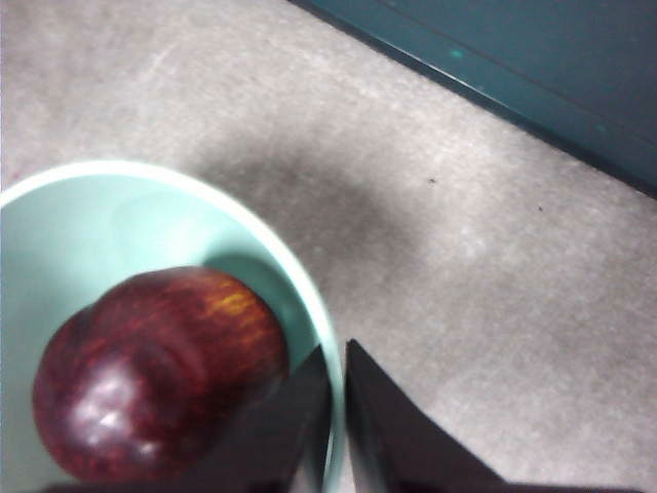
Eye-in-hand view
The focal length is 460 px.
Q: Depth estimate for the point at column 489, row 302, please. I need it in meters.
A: About 0.148 m.
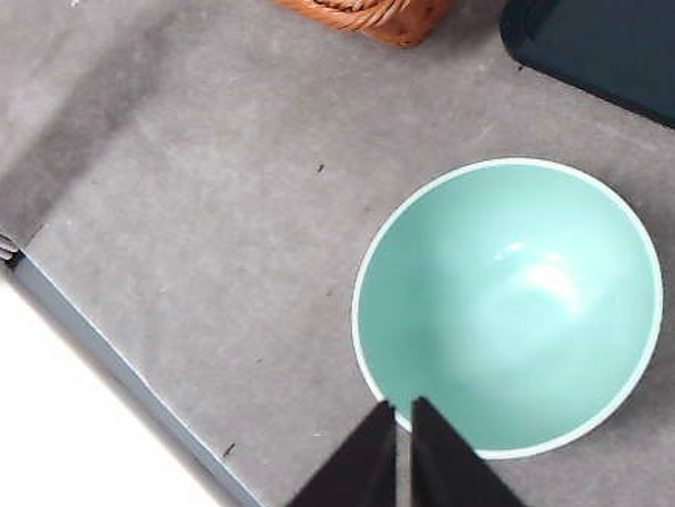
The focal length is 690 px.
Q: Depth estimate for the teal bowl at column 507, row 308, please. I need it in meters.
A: About 0.310 m.
